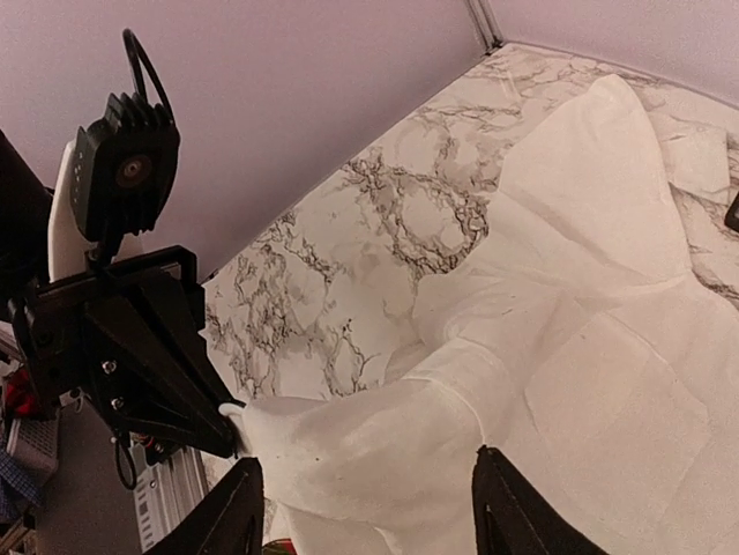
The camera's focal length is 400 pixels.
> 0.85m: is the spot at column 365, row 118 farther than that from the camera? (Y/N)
N
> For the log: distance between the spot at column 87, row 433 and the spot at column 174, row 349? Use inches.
23.4in
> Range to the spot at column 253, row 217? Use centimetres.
63.7cm
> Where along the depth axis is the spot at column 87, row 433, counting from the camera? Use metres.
0.530m
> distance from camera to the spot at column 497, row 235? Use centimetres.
35.4cm
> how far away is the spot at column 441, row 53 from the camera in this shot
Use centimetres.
62.5cm
